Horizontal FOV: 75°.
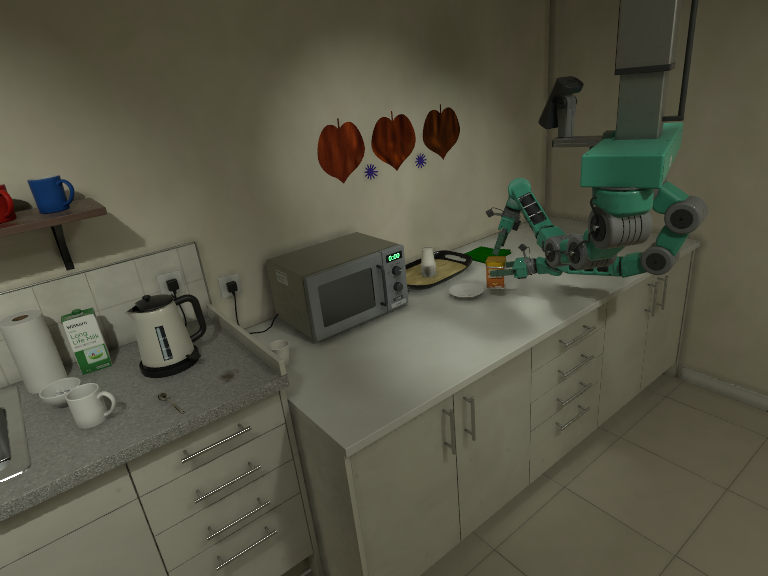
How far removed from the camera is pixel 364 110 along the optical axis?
2143 mm

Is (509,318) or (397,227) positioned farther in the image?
(397,227)

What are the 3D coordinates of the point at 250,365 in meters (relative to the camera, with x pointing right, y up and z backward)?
(-0.414, -0.240, -1.554)

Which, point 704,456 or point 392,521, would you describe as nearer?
point 392,521

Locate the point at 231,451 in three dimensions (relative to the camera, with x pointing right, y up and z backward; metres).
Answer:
(-0.450, -0.482, -1.477)

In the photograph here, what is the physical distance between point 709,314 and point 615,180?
176.4 centimetres

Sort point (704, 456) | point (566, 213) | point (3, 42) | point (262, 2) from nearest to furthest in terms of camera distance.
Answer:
1. point (3, 42)
2. point (262, 2)
3. point (704, 456)
4. point (566, 213)

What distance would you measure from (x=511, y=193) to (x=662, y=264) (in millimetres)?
566

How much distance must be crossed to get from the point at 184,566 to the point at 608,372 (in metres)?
1.82

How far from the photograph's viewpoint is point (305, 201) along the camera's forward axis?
6.814 ft

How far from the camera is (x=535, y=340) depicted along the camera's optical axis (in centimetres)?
175.8

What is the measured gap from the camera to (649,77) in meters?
1.30

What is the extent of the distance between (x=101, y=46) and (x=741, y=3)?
7.950ft

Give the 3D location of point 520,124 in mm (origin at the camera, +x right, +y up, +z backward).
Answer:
(758, 908, -2784)

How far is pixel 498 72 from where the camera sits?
2.58 m

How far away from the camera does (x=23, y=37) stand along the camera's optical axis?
140.2 cm

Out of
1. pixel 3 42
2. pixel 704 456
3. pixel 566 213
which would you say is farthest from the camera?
pixel 566 213

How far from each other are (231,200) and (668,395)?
93.93 inches

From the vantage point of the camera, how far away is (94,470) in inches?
47.50

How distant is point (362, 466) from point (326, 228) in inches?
43.01

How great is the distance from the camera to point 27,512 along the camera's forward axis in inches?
46.25

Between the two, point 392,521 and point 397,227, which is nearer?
point 392,521

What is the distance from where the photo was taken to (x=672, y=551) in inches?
71.91
